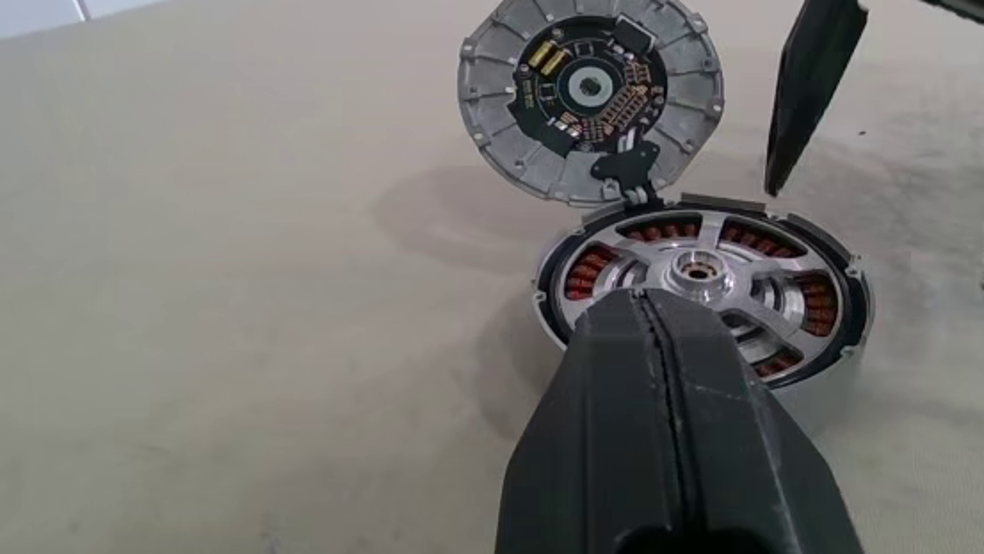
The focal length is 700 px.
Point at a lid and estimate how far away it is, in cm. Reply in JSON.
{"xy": [591, 81], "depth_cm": 22.3}
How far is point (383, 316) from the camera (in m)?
0.225
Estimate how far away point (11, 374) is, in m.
0.212
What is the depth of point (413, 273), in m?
0.242
